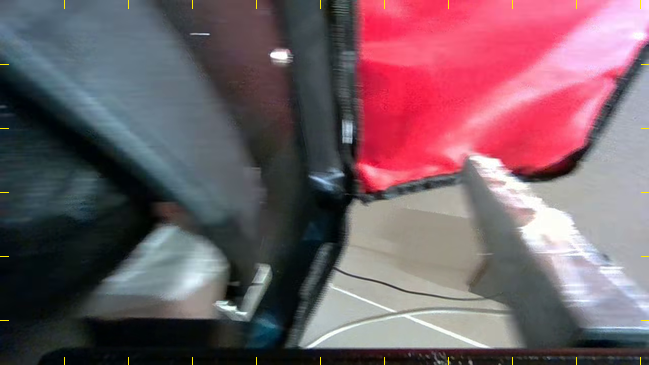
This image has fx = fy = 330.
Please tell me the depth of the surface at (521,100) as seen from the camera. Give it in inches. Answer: 8.9 in
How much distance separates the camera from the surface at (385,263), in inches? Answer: 22.2 in
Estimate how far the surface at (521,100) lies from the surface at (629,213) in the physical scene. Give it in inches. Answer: 7.0 in
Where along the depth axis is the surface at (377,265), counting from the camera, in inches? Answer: 22.8 in
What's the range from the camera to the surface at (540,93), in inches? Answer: 8.8 in
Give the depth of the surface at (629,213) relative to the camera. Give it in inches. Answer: 11.6 in
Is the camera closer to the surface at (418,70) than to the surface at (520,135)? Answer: yes
